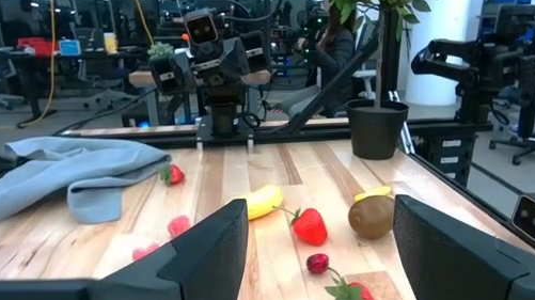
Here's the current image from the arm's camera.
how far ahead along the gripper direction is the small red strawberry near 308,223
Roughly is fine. Roughly 0.26 m.
